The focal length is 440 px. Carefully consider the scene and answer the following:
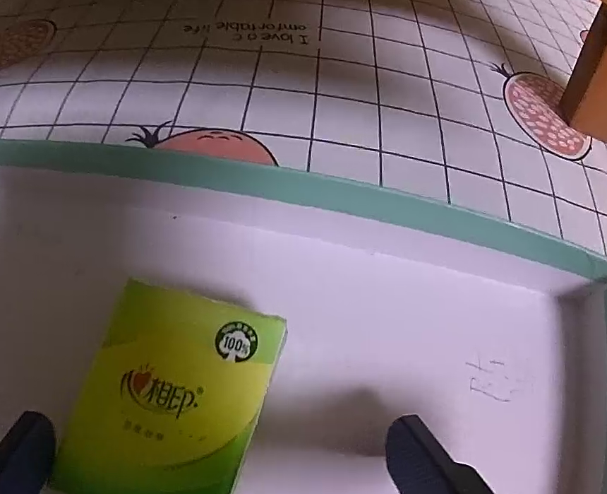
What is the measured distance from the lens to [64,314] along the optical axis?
121mm

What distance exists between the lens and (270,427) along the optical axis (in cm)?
11.3

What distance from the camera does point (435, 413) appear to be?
4.69 inches

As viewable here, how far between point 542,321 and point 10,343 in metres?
0.181

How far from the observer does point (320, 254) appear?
0.139 m

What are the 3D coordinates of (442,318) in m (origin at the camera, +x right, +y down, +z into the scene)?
(0.045, 0.022, 0.133)

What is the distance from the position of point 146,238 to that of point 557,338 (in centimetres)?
14.7

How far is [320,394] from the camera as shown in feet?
0.390

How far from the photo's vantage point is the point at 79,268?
0.129m

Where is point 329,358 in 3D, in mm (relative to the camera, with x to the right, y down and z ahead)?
(8, 32, 124)

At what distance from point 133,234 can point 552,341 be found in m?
0.150

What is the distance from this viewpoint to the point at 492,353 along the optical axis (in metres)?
0.129

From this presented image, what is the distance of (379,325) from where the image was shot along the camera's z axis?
13.0cm

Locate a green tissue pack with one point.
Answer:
[174,417]

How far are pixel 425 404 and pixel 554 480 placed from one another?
0.058 m
